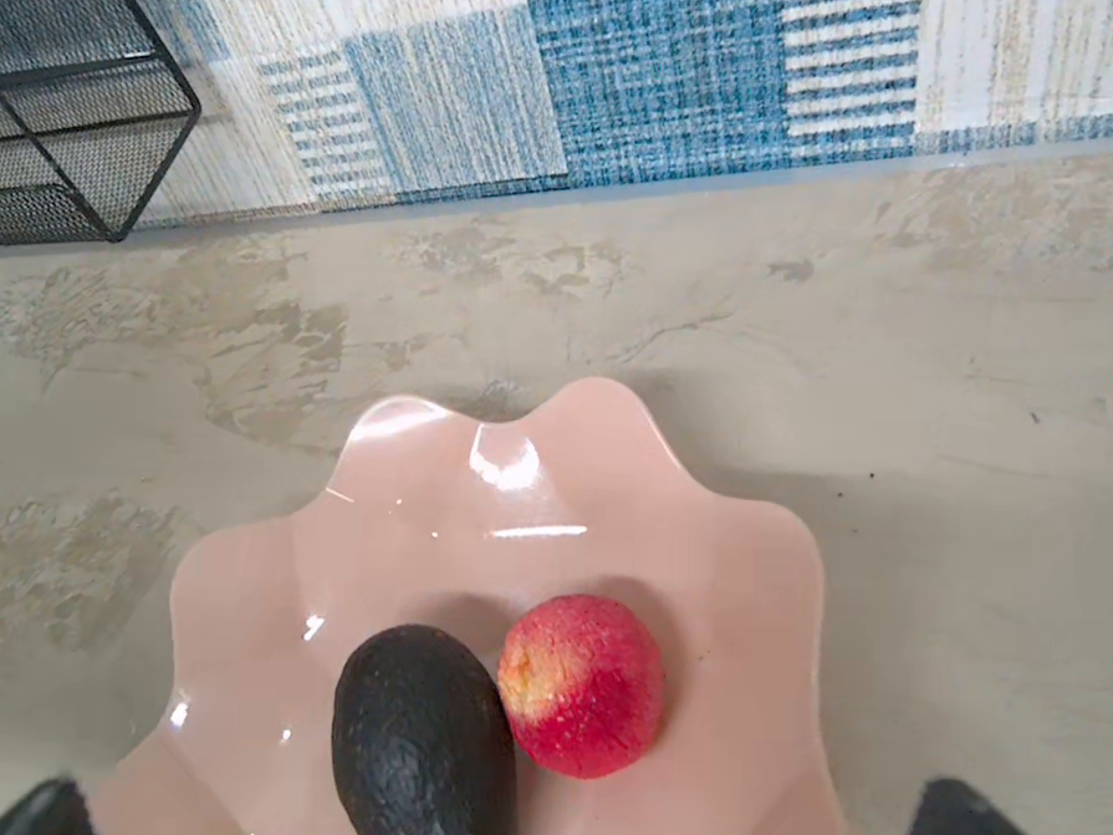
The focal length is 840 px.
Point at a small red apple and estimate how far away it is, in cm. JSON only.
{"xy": [576, 663], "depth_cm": 28.7}
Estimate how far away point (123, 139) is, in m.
0.600
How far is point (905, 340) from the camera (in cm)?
39.4
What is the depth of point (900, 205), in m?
0.449
